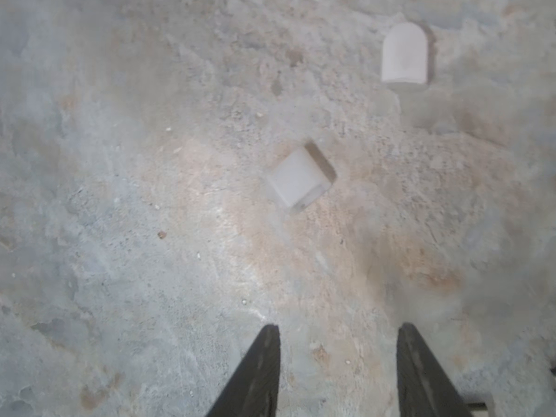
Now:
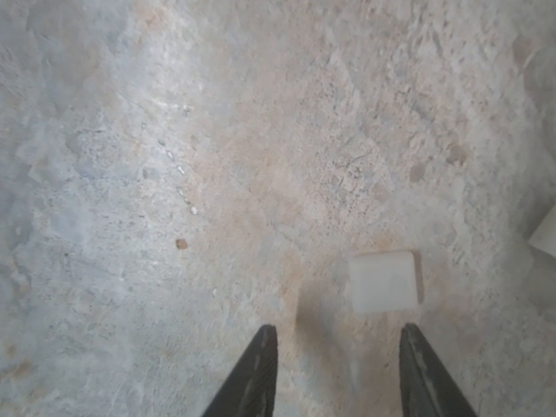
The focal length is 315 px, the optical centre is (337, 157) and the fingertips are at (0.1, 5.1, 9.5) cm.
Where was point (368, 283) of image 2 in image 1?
[289, 187]
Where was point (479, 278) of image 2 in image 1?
[366, 134]
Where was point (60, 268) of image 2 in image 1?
[104, 295]
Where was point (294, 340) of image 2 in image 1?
[268, 260]
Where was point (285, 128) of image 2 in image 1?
[179, 115]
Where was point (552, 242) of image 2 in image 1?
[390, 71]
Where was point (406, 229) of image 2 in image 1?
[293, 132]
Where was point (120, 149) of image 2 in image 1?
[96, 194]
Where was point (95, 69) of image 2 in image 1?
[59, 154]
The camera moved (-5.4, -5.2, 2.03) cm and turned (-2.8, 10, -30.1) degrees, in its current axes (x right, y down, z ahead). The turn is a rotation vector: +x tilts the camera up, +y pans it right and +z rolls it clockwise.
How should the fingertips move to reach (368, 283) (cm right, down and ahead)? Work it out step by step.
Match in image 1: (289, 187)
Lens distortion: small
Corrected for the turn = (289, 187) rotated by (2.8, -10, 30.1) degrees = (228, 129)
Shift in y = 129 - 283 = -154 px
Pixels from centre = 129 - 157 = -28 px
Depth = (focal length * move down - pixels from centre * move ahead) / shift = (315 * (-5.2) - (-28) * 2.03) / (-154) = (-1638 - (-56.84)) / (-154) = -1581.16 / (-154) = 10.3 cm
Right of the camera ≈ 1.0 cm
Down from the camera ≈ 3.8 cm
From the fingertips = (right, down, depth) - fingertips = (1.0, 3.8, 10.3) - (0.1, 5.1, 9.5) = (0.9, -1.3, 0.8) cm
Would closing now pinch that exact spot? maybe
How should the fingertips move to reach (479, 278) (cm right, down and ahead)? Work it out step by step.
Match in image 1: (366, 134)
Lens distortion: small
Corrected for the turn = (366, 134) rotated by (2.8, -10, 30.1) degrees = (325, 123)
Shift in y = 123 - 278 = -155 px
Pixels from centre = 123 - 157 = -34 px
Depth = (focal length * move down - pixels from centre * move ahead) / shift = (315 * (-5.2) - (-34) * 2.03) / (-155) = (-1638 - (-69.02)) / (-155) = -1568.98 / (-155) = 10.1 cm
Right of the camera ≈ 4.6 cm
Down from the camera ≈ 3.6 cm
From the fingertips = (right, down, depth) - fingertips = (4.6, 3.6, 10.1) - (0.1, 5.1, 9.5) = (4.5, -1.5, 0.6) cm
Would closing now pinch that exact spot? maybe
